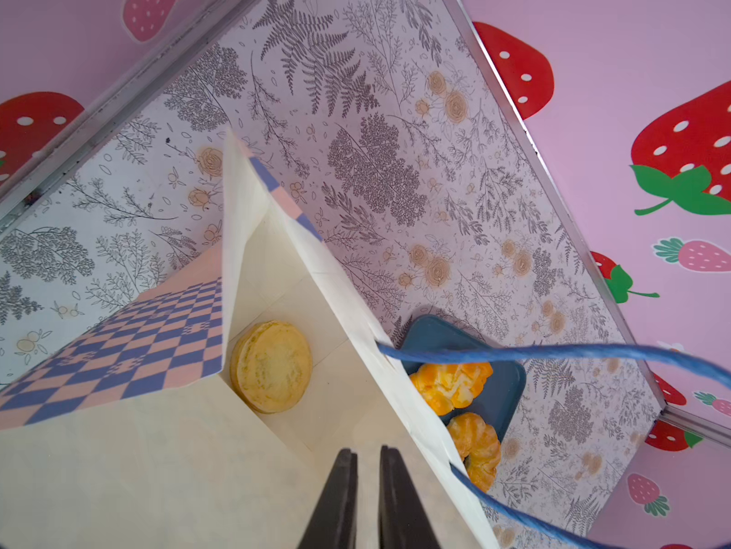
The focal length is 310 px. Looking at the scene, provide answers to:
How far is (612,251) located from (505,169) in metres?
0.260

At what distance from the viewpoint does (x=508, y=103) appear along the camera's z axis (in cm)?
46.7

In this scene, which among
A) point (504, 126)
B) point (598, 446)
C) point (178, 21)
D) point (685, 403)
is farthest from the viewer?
point (685, 403)

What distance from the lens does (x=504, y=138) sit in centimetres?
46.9

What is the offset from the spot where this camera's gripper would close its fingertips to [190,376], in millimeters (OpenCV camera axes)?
(-61, -21, 10)

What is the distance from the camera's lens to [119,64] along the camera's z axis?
319 mm

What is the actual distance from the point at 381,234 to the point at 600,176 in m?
0.352

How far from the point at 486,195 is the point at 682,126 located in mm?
221

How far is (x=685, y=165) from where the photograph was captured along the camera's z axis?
377 millimetres

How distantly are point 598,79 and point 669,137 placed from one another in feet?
0.349

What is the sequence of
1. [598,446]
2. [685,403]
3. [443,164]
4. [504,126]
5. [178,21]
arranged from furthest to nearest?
1. [685,403]
2. [598,446]
3. [504,126]
4. [443,164]
5. [178,21]

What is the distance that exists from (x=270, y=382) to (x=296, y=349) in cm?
4.3

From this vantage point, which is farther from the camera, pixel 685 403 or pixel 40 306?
pixel 685 403

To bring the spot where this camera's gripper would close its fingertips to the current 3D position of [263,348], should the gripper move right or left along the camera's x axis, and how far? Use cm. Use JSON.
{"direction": "left", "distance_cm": 10.9}

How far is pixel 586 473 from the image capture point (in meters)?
0.620

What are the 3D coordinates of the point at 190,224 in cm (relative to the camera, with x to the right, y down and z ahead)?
(-18.9, -5.0, 33.9)

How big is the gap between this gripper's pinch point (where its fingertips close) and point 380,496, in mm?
16

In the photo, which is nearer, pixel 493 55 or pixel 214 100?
pixel 214 100

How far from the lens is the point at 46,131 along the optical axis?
30.8 cm

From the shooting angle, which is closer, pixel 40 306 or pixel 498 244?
pixel 40 306

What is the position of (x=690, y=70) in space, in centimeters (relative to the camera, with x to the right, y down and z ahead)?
(33.9, -19.9, 31.9)

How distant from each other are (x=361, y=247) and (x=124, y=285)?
26.1 cm

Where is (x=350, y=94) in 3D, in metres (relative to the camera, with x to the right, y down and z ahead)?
(-0.018, -0.206, 0.383)

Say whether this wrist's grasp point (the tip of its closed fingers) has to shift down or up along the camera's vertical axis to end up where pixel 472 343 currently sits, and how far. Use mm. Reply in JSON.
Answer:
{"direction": "down", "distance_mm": 49}

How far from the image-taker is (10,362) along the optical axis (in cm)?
29.9

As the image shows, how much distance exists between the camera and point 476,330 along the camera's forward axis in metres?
0.484

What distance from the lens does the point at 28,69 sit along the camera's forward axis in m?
0.252
